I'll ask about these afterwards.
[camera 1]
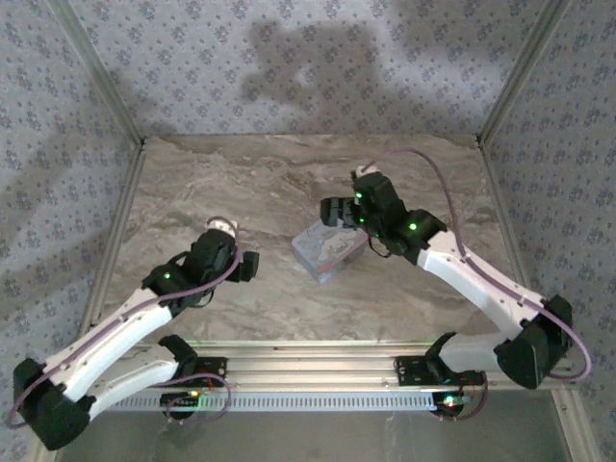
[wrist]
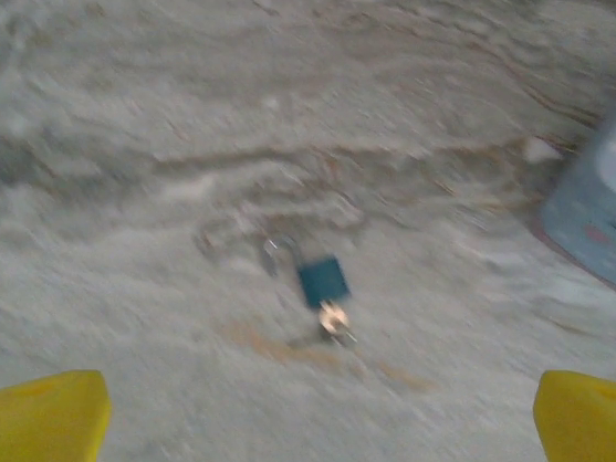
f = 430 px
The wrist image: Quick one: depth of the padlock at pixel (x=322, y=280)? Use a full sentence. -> The depth at the padlock at pixel (x=322, y=280) is 250 millimeters.
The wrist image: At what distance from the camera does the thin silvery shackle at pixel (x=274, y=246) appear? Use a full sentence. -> Looking through the camera, the thin silvery shackle at pixel (x=274, y=246) is about 260 millimeters away.
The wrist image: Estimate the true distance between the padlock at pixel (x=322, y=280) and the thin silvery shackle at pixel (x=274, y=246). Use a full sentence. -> Measured point to point, the padlock at pixel (x=322, y=280) and the thin silvery shackle at pixel (x=274, y=246) are 35 millimeters apart.
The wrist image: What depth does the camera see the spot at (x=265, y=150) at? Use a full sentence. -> The range from the camera to the spot at (x=265, y=150) is 282 millimeters.
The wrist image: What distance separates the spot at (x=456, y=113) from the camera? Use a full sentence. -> From the lens, the spot at (x=456, y=113) is about 287 millimeters away.
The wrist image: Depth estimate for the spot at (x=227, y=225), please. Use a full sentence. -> The range from the camera to the spot at (x=227, y=225) is 264 millimeters.
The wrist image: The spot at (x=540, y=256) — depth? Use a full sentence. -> The camera sees the spot at (x=540, y=256) at a depth of 252 millimeters.
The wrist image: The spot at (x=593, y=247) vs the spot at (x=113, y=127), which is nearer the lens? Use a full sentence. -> The nearer to the camera, of the spot at (x=593, y=247) and the spot at (x=113, y=127), is the spot at (x=593, y=247).
